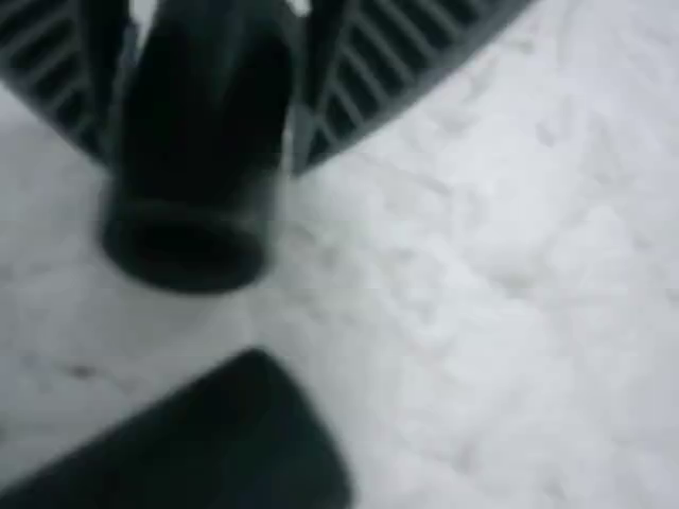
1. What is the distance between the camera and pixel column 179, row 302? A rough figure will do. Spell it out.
Fourteen centimetres.
